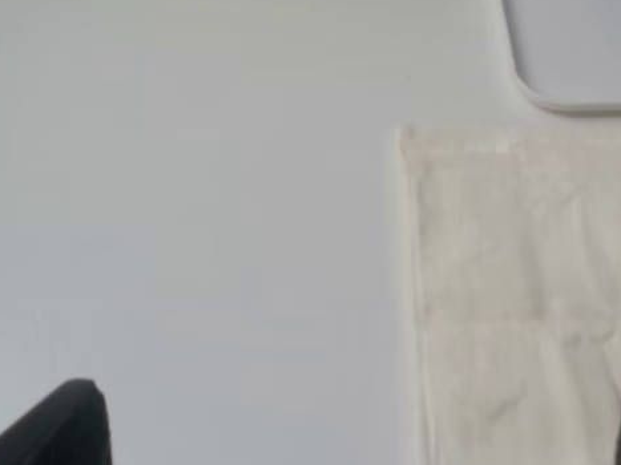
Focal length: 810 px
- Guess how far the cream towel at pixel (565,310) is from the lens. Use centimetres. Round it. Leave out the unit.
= 43
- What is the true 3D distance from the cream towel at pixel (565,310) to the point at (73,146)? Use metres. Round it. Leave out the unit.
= 0.31
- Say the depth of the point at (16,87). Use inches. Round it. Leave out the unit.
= 21
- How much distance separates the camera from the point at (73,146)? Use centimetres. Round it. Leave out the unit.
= 51
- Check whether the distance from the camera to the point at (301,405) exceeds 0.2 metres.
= Yep.
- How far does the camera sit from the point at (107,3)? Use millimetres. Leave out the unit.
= 596
